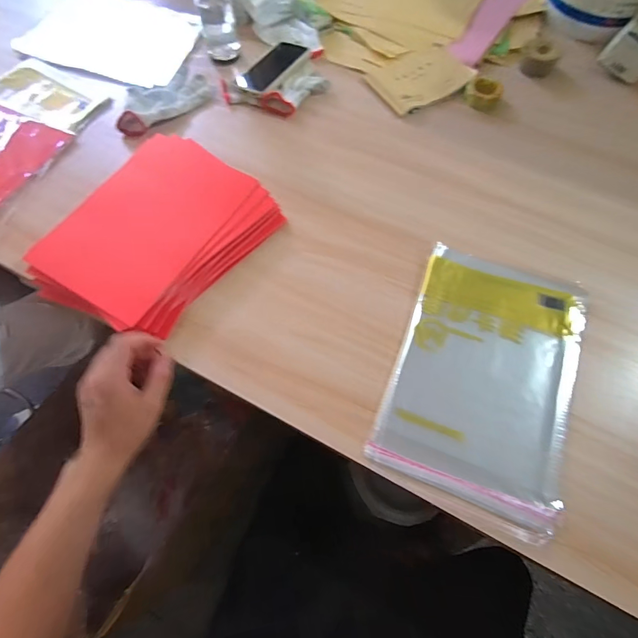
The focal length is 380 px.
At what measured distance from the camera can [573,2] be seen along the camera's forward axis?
2.496 feet

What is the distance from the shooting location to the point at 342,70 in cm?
74.5

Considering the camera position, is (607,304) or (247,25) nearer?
(607,304)

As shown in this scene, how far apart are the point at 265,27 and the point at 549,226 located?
697 mm

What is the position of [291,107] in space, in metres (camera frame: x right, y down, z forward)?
(-0.051, -0.396, 0.705)

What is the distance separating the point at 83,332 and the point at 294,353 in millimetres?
464

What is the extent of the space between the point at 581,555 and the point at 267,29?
40.62 inches

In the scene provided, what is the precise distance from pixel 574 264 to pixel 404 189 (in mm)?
293

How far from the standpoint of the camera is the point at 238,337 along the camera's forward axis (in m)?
0.532

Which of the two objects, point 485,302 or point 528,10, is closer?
point 485,302

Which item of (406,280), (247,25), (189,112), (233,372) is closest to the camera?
(233,372)

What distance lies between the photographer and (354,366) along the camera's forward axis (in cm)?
51.8

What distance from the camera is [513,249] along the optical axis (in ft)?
1.969

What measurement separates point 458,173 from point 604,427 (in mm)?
437

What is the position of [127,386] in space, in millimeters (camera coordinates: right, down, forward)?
(-197, 70, 387)

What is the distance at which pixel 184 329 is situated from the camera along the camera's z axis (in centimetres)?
52.1

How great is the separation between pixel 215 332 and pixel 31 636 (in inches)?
13.38

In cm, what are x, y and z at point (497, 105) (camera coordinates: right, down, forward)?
(33.8, -40.3, 71.1)

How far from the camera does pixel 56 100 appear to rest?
28.65 inches

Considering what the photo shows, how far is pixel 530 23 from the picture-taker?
0.825 metres

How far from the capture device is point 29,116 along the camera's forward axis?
2.360 ft

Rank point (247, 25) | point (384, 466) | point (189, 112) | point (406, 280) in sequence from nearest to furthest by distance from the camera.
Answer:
point (384, 466) → point (406, 280) → point (189, 112) → point (247, 25)

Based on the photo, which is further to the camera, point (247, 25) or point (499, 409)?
point (247, 25)
